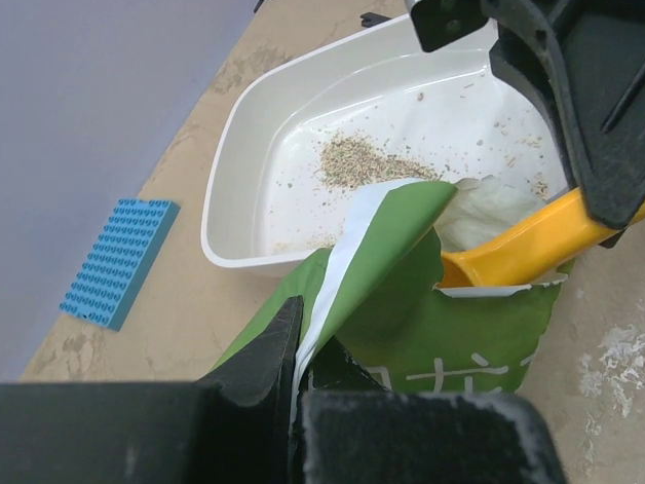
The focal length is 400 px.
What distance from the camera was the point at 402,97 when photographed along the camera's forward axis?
482 mm

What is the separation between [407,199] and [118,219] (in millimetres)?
601

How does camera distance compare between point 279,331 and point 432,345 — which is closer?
point 279,331

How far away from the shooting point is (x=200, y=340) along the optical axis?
451 millimetres

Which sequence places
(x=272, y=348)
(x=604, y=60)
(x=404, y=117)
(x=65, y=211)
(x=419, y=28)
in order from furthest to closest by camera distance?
1. (x=65, y=211)
2. (x=404, y=117)
3. (x=419, y=28)
4. (x=604, y=60)
5. (x=272, y=348)

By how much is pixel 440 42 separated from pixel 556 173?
0.184 meters

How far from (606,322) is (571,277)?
0.040 m

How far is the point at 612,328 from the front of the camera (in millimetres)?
281

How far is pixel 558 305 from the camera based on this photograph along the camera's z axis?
303 mm

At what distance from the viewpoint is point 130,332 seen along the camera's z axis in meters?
0.511

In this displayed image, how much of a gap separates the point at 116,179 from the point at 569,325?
0.659 meters

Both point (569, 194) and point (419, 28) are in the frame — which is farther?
point (419, 28)

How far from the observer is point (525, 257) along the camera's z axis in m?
0.159

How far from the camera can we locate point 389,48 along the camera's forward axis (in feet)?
1.486

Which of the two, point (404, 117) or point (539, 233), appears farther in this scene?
point (404, 117)

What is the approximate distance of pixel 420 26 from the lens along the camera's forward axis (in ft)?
0.749

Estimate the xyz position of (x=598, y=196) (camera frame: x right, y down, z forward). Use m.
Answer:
(0.102, -0.017, 0.146)

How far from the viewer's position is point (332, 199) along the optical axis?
1.490 feet

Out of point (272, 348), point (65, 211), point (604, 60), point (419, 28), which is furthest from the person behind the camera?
point (65, 211)

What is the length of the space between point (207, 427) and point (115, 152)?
711 millimetres

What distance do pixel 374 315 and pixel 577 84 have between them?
4.83 inches

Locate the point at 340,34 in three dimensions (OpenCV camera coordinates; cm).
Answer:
(2.8, -31.8, 61.1)

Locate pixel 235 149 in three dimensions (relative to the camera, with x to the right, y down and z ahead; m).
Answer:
(-0.105, -0.112, 0.485)
